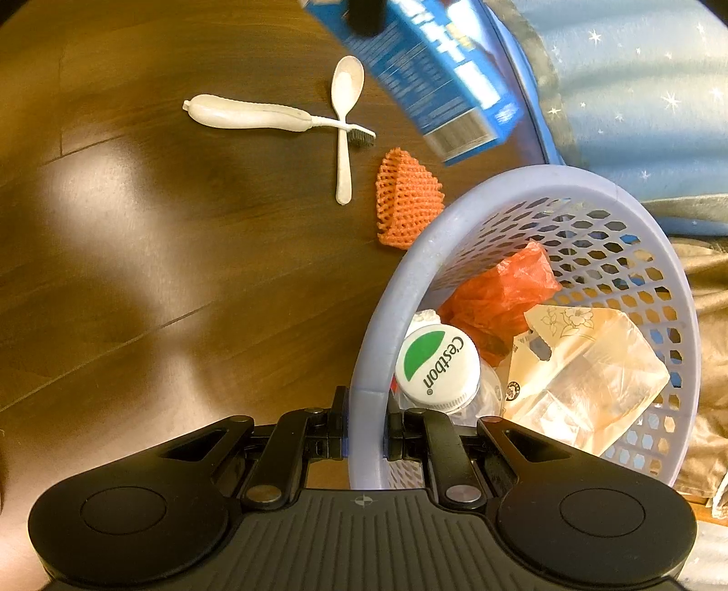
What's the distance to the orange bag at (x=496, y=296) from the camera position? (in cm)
18.0
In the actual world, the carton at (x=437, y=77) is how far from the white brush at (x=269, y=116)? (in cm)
14.6
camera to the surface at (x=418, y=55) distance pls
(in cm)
11.6
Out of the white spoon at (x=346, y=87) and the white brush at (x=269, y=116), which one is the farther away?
white spoon
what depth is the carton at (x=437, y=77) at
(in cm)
12.1
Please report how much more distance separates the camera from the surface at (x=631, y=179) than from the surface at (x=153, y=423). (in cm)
30.6
